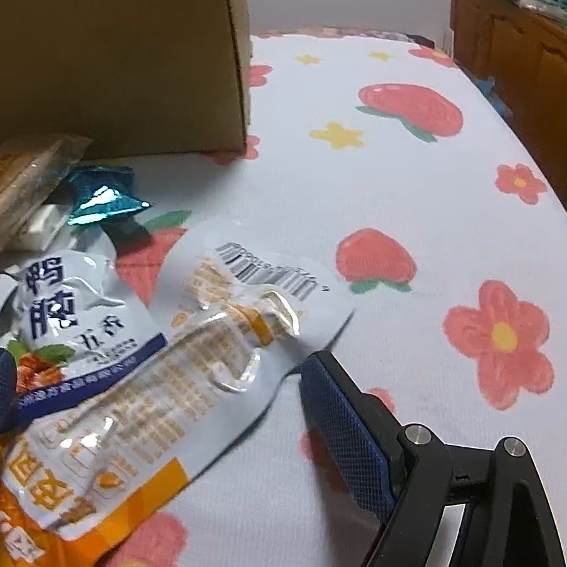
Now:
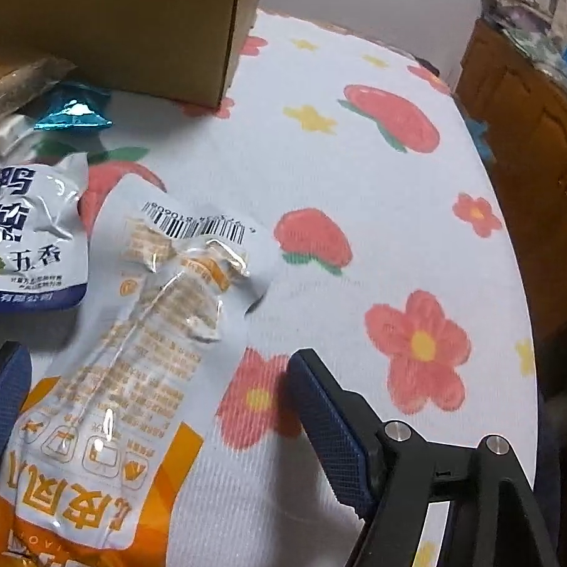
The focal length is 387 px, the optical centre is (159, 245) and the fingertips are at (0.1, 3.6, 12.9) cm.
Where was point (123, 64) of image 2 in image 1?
[140, 127]
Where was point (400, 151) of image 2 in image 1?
[431, 141]
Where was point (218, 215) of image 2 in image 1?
[275, 261]
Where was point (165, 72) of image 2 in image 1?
[183, 125]
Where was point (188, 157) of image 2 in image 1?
[230, 208]
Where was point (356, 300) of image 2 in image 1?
[431, 311]
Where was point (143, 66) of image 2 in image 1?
[161, 124]
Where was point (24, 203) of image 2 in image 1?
[65, 289]
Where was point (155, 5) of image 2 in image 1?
[156, 61]
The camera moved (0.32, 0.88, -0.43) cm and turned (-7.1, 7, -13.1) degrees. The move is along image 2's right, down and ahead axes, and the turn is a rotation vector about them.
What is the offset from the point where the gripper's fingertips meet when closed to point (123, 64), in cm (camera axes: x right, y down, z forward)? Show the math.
In image 1: (140, 127)
Lens distortion: too large to triangulate
Estimated depth ≈ 19.9 cm
Right of the camera ≈ -2.0 cm
Down from the camera ≈ -10.1 cm
Offset = (right, down, depth) − fingertips = (-2.0, -10.1, 19.9) − (0.1, 3.6, 12.9) = (-2.1, -13.7, 7.0) cm
If I closed now, would that point be between the fingertips? no
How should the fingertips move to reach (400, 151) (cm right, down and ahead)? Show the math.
In image 1: (431, 141)
Lens distortion: too large to triangulate
Estimated depth ≈ 19.7 cm
Right of the camera ≈ 14.7 cm
Down from the camera ≈ -5.7 cm
Offset = (right, down, depth) − fingertips = (14.7, -5.7, 19.7) − (0.1, 3.6, 12.9) = (14.6, -9.3, 6.8) cm
If I closed now, would that point be between the fingertips? no
